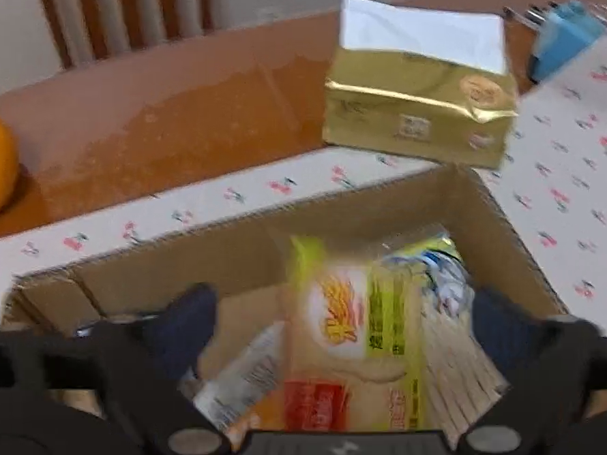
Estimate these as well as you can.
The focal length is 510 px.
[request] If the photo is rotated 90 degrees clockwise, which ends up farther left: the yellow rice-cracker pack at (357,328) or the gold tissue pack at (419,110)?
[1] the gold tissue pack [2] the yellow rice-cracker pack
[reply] [2]
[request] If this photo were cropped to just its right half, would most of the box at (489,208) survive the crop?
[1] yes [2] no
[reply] [1]
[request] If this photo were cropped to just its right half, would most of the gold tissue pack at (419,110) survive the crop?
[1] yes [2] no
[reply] [1]
